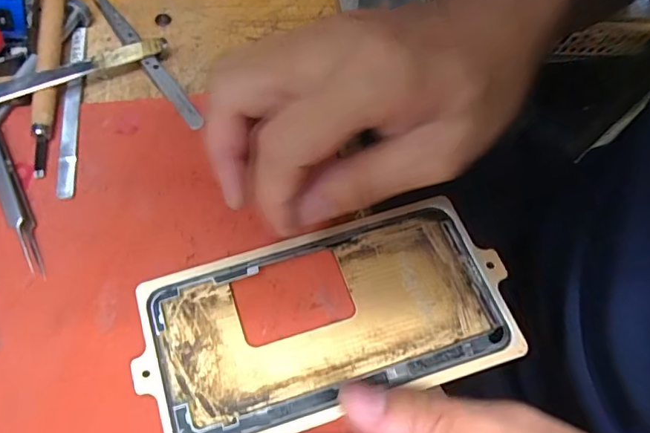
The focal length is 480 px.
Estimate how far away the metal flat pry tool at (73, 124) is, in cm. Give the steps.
Edge pixels: (78, 27), (64, 199)
Physical size parallel to the image plane ≈ 10.1 cm
Size in pixels = √((78 - 64)² + (199 - 27)²) = 173 px
Depth = focal length × physical size / size in pixels = 480 × 10.1 / 173 = 28.0 cm
